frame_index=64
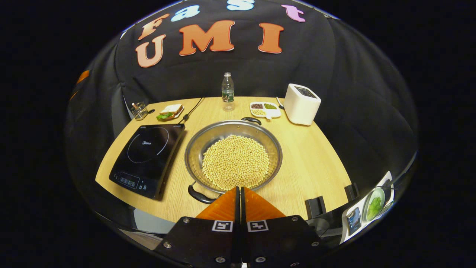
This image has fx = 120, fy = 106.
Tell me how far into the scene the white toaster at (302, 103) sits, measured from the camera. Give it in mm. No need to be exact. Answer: About 443mm.
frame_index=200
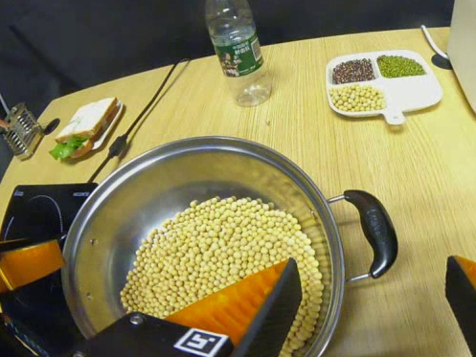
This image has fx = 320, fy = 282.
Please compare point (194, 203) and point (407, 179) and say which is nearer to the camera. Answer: It's point (407, 179).
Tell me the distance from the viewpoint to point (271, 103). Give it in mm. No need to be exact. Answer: Roughly 443mm.
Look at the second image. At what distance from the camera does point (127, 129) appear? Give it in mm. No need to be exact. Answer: Around 504mm.
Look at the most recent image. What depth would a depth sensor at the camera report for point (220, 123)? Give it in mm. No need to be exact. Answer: It's roughly 449mm from the lens.
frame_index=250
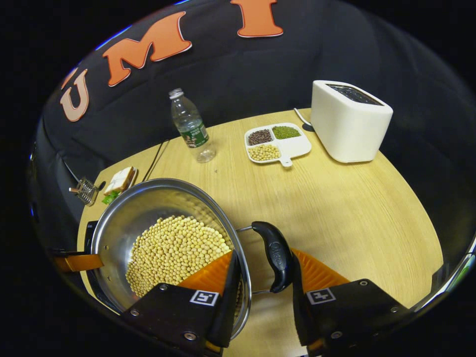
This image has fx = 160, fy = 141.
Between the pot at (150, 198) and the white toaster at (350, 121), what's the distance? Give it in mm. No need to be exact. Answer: Approximately 368mm.
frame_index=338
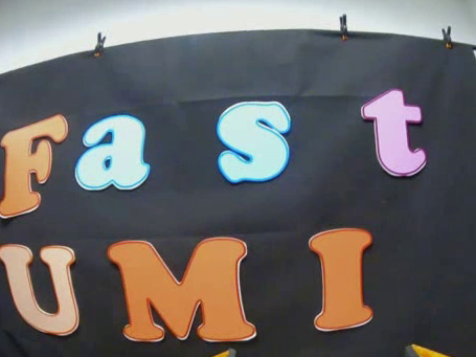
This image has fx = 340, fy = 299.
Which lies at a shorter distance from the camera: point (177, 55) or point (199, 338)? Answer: The nearer one is point (199, 338).
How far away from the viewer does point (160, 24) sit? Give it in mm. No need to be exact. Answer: Approximately 1071mm.
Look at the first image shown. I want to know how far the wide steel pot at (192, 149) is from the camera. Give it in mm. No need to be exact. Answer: That's 327mm.
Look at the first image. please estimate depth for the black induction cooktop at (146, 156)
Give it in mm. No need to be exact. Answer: I'd estimate 305mm.
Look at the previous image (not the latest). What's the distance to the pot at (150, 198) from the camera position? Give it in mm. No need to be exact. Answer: About 222mm.
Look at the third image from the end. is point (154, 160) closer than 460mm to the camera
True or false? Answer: True.
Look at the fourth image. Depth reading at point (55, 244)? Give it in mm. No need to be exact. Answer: Approximately 841mm.
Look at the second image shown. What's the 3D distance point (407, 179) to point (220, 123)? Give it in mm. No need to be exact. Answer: They're about 279mm apart.
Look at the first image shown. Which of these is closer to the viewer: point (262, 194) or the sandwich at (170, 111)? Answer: Closer: point (262, 194)
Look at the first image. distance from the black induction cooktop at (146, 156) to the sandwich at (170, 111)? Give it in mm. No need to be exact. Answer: That's roughly 338mm.
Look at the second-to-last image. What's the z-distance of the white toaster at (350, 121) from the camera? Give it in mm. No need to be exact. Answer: Around 213mm.
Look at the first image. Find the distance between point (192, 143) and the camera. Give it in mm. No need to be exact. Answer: 330mm, roughly.
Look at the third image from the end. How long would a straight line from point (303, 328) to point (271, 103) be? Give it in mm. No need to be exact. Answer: Close to 347mm.
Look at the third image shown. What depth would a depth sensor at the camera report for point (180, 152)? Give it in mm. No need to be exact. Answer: 500mm, roughly.
